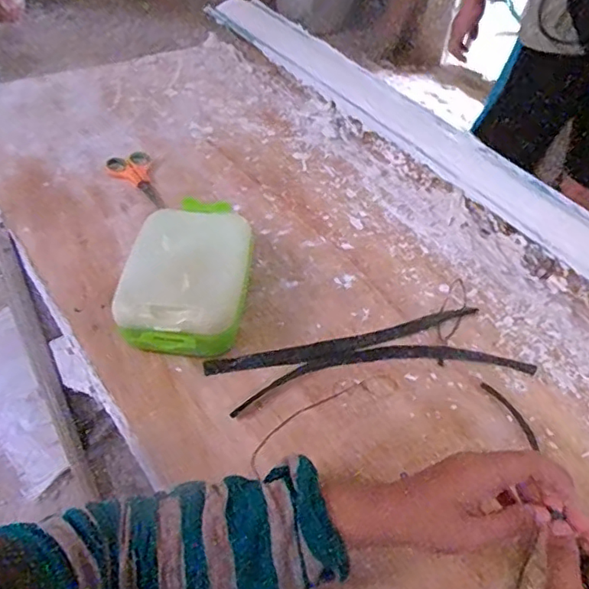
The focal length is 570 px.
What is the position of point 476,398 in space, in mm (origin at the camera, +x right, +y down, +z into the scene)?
(178, 101, 554)

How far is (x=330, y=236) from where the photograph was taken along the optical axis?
2.276ft

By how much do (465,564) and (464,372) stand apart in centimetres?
18.8

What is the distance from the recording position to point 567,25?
1.069 m

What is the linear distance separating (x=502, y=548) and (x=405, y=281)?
29.9 centimetres

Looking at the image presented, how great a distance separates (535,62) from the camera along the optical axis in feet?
3.799

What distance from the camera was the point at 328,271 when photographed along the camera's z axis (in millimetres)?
655

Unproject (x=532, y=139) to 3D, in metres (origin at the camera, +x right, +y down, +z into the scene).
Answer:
(0.522, -0.339, 1.244)

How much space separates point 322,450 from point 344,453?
20mm

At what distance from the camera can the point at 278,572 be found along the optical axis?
39.1 centimetres

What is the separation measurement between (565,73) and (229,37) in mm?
665

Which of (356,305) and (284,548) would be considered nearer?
(284,548)

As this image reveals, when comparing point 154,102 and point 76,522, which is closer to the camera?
point 76,522

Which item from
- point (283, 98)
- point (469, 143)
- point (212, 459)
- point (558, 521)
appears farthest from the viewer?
point (283, 98)

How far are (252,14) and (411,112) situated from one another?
1.245 ft

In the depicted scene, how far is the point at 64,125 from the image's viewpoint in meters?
0.804

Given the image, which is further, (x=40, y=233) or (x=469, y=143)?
(x=469, y=143)

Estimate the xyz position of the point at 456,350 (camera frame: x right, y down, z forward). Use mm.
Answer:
(168, 58, 589)

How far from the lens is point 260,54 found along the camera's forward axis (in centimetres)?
100.2

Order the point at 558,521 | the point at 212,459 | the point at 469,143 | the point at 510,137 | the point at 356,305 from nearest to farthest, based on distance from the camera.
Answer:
1. the point at 558,521
2. the point at 212,459
3. the point at 356,305
4. the point at 469,143
5. the point at 510,137

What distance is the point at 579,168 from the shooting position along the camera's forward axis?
126.3 cm

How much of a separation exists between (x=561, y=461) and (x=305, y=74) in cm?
65.9

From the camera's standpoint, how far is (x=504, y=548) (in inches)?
17.81
